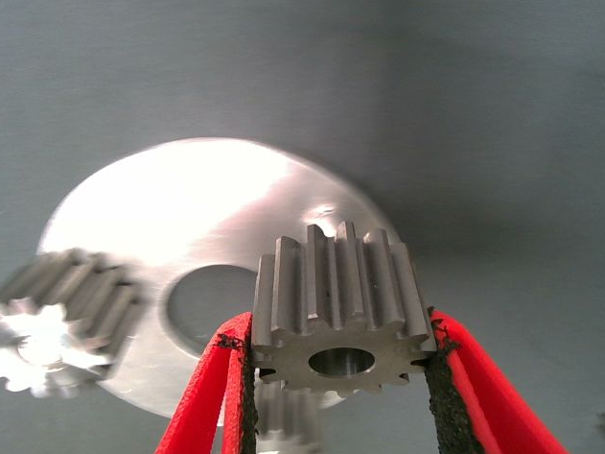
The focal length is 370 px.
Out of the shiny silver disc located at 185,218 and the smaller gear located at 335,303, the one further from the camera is the shiny silver disc.
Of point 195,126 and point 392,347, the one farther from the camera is point 195,126.
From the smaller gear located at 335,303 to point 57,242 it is 0.106 m.
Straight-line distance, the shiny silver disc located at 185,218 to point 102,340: 0.046 m.
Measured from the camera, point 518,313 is 0.160 m away.
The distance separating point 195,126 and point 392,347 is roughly 0.086 m.
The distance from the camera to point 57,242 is 0.128 m.
